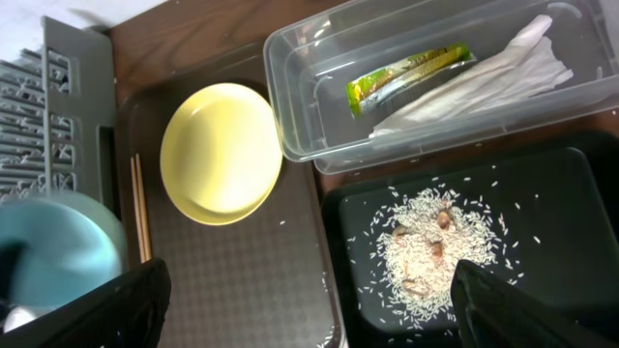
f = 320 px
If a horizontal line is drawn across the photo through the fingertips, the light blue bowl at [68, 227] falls above it.
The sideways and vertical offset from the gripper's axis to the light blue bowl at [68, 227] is 23 cm left and 10 cm down.
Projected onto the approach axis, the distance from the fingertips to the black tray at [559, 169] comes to 20 cm.
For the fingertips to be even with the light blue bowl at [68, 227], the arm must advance 18 cm.
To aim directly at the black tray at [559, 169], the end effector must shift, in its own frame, down.
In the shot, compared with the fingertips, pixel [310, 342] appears lower.
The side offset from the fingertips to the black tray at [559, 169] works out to 24 cm right.
